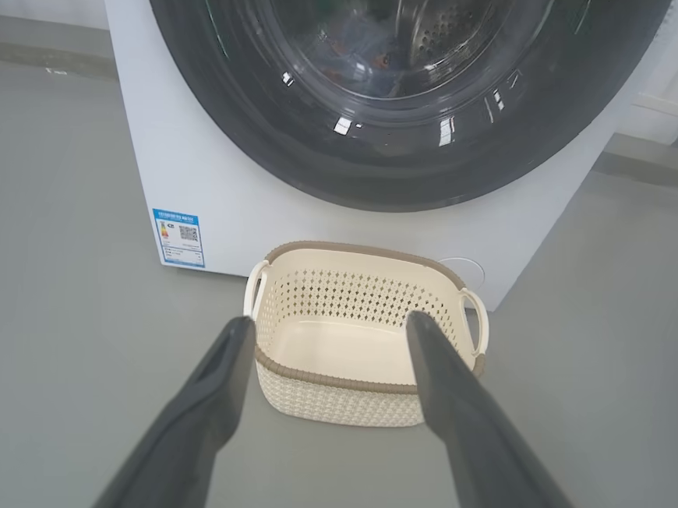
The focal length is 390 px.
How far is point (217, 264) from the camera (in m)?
0.611
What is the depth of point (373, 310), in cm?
60.9
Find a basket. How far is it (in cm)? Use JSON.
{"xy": [333, 293], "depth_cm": 59.3}
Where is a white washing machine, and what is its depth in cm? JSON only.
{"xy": [385, 115], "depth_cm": 45.6}
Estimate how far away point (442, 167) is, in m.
0.429
